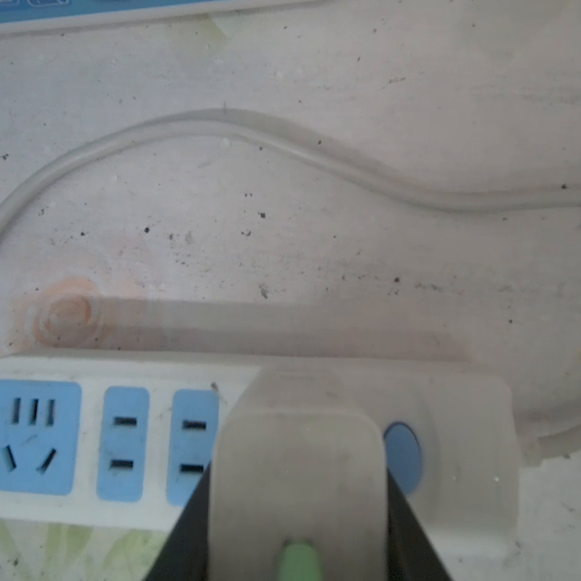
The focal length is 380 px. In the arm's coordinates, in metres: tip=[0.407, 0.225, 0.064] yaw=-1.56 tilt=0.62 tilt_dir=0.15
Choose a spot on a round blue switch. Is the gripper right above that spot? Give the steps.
Round blue switch: pixel (400, 442)
Spot straight below the gripper: (300, 473)
Gap right in the picture: about 0.030 m
Gap up in the picture: about 0.000 m
Picture right, in the arm's axes = (cos(yaw), sin(yaw)) = (cos(-1.56), sin(-1.56)) = (0.011, -1.000)
Picture up, in the arm's axes = (-sin(yaw), cos(yaw)) = (1.000, 0.011)
Move = gap right * picture right + gap up * picture up = 0.030 * (0.011, -1.000) + 0.000 * (1.000, 0.011) = (0.000, -0.030) m
Target = tip + move = (0.407, 0.225) + (0.000, -0.030) = (0.407, 0.195) m
Length of the move = sqrt(0.000^2 + (-0.030)^2) = 0.030 m
Lined up (within 0.02 m)? 0.030 >= 0.02, so no
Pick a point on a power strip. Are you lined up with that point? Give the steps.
Power strip: pixel (86, 432)
Spot straight below the gripper: (300, 473)
Gap right in the picture: about -0.077 m
Gap up in the picture: about -0.002 m
Picture right, in the arm's axes = (cos(yaw), sin(yaw)) = (cos(-1.56), sin(-1.56)) = (0.011, -1.000)
Picture up, in the arm's axes = (-sin(yaw), cos(yaw)) = (1.000, 0.011)
Move = gap right * picture right + gap up * picture up = -0.077 * (0.011, -1.000) + (-0.002) * (1.000, 0.011) = (-0.003, 0.077) m
Target = tip + move = (0.407, 0.225) + (-0.003, 0.077) = (0.404, 0.302) m
Length of the move = sqrt((-0.003)^2 + 0.077^2) = 0.077 m
Lined up (within 0.02 m)? 0.077 >= 0.02, so no
